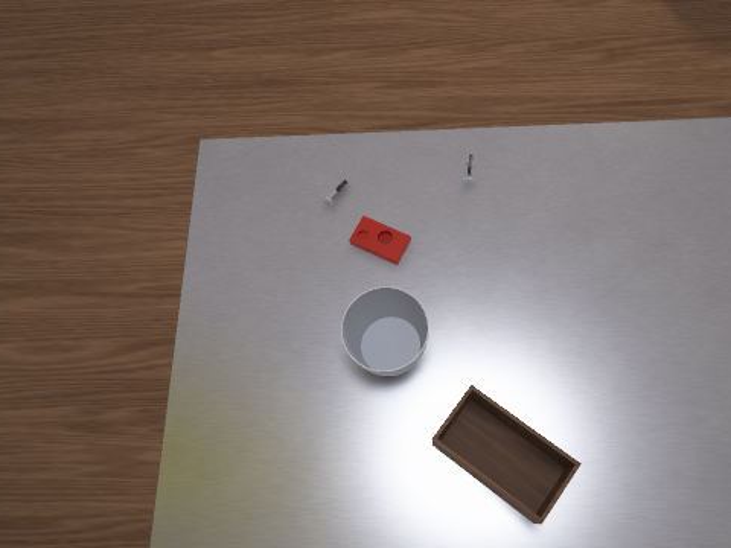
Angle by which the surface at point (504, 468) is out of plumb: 90 degrees
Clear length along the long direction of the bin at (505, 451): 0.122 meters
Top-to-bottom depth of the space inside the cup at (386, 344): 0.073 meters
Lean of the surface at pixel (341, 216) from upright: 90 degrees
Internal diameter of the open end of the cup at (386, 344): 0.090 meters
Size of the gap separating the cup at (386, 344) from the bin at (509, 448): 0.059 meters
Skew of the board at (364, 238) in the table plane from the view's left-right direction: 28 degrees
